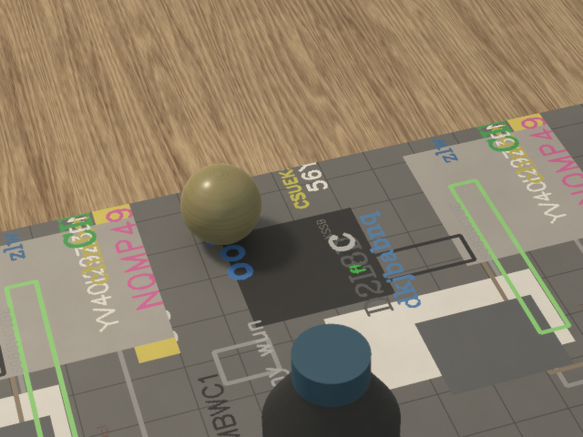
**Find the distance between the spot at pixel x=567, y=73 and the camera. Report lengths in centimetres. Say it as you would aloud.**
two hundred six centimetres

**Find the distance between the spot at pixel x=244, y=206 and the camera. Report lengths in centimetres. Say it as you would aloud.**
seventy centimetres

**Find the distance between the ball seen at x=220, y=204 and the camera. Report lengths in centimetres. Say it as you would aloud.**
seventy centimetres

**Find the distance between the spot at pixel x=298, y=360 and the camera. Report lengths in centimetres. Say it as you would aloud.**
fifty-one centimetres

